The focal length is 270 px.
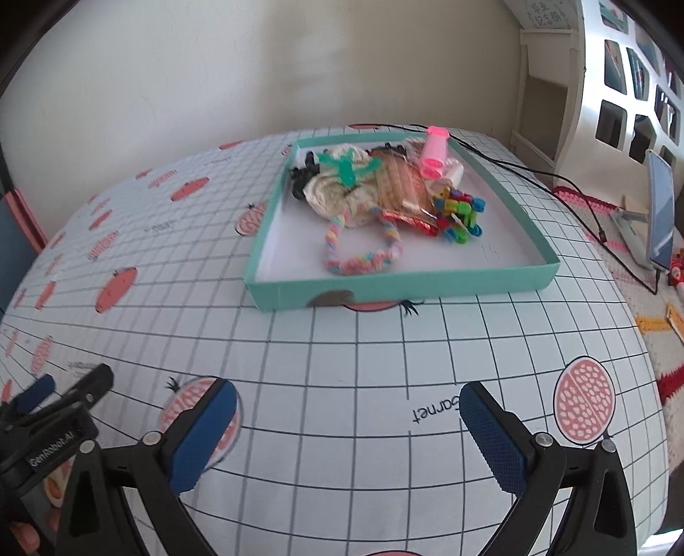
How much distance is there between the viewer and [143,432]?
0.123 metres

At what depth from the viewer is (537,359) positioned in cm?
13.6

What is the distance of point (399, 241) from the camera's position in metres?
0.205

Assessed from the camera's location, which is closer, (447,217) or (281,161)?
(447,217)

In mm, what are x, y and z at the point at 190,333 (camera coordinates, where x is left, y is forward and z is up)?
(115, 178, -40)

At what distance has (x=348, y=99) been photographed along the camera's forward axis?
499 millimetres

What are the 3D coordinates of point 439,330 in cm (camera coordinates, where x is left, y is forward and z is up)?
(-6.2, 16.1, -3.3)

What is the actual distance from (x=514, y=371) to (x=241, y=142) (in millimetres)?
609

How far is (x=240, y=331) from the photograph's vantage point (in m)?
0.175

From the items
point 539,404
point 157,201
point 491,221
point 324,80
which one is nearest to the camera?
point 539,404

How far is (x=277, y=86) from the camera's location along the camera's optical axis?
480 mm

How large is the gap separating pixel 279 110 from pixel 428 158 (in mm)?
467

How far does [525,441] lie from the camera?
0.055m

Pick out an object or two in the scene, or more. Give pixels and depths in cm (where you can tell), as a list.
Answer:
- green clip (345, 169): 24.3 cm
- snack packet (404, 187): 21.2 cm
- stand (632, 238)
- pastel braided ring (362, 259)
- pink tube (435, 154): 22.7 cm
- teal tray (402, 287): 16.6 cm

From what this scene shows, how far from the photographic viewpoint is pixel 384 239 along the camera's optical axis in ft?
0.727

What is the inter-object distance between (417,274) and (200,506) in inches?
7.50

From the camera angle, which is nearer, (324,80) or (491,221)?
(491,221)

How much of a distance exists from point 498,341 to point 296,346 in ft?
0.433
